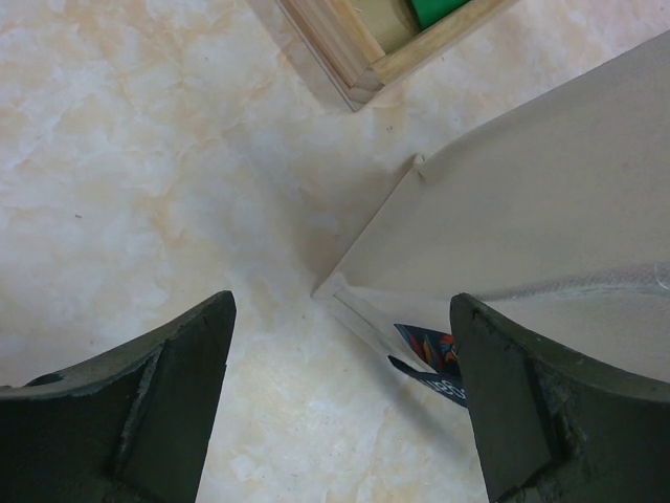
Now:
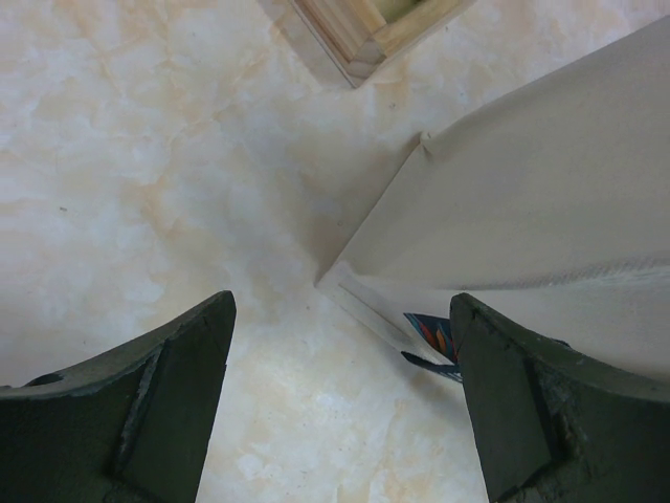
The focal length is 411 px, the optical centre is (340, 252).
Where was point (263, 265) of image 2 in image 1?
[262, 275]
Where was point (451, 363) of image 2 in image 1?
[437, 372]
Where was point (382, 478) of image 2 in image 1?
[370, 484]
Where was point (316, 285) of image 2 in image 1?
[312, 295]
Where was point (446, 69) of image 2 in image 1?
[441, 96]
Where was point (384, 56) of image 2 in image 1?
[382, 84]
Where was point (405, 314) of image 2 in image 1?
[396, 325]
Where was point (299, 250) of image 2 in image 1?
[298, 262]
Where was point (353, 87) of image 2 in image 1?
[353, 111]
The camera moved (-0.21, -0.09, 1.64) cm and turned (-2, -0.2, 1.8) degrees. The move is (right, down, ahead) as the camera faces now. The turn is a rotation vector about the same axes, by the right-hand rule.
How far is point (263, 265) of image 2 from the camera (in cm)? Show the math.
Match in image 1: (262, 275)
Lens distortion: small
Without the rotation = (262, 275) rotated by (2, 0.2, -1.8) degrees = (264, 263)
Parallax in y = 263 - 265 = -2 px, too small to triangulate
Depth by eye: about 27.4 cm
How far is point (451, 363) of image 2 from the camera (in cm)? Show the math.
Match in image 1: (437, 372)
Lens distortion: small
Without the rotation = (437, 372) rotated by (2, 0.2, -1.8) degrees = (441, 354)
Parallax in x = 441 - 451 = -10 px
Pixels from centre = 441 - 340 = 101 px
Depth = (focal length * move right - pixels from centre * move ahead) / parallax = (411 * (-0.21) - 101 * 1.64) / (-10) = (-86.31 - 165.64) / (-10) = -251.95 / (-10) = 25.2 cm
